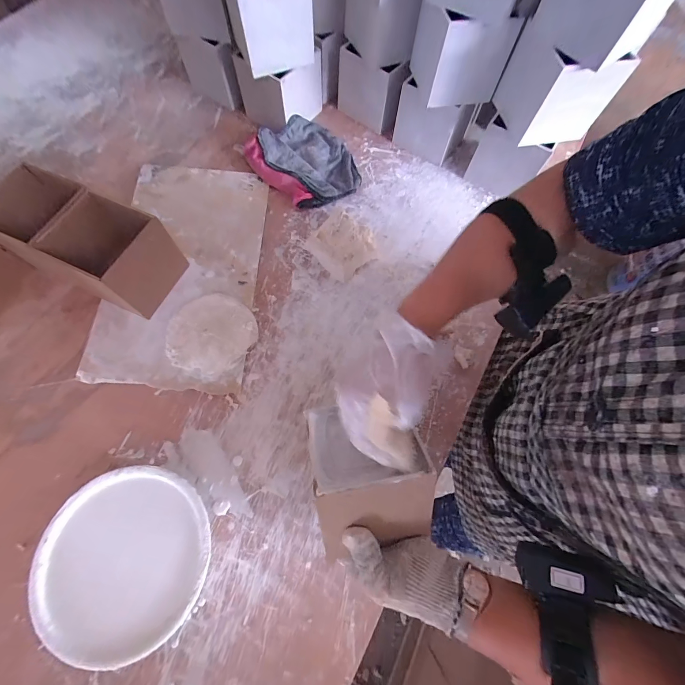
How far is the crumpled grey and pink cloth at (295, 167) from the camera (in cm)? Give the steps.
Edges: (260, 127), (350, 194)
Physical size ≈ 20.9 cm
Size in the image = sqrt((350 - 260)^2 + (194 - 127)^2) = 112 px
Focal length ≈ 320 px
Distance from the camera = focal length * physical size / size in the image = 320 * 20.9 / 112 = 59.7 cm
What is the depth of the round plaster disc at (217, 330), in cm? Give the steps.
Edges: (165, 334), (258, 334)
Physical size ≈ 13.4 cm
Size in the image = 258 - 165 = 93 px
Distance from the camera = focal length * physical size / size in the image = 320 * 13.4 / 93 = 46.1 cm
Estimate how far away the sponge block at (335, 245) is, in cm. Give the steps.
Edges: (329, 215), (372, 260)
Physical size ≈ 10.2 cm
Size in the image = sqrt((372 - 329)^2 + (260 - 215)^2) = 62 px
Distance from the camera = focal length * physical size / size in the image = 320 * 10.2 / 62 = 52.6 cm
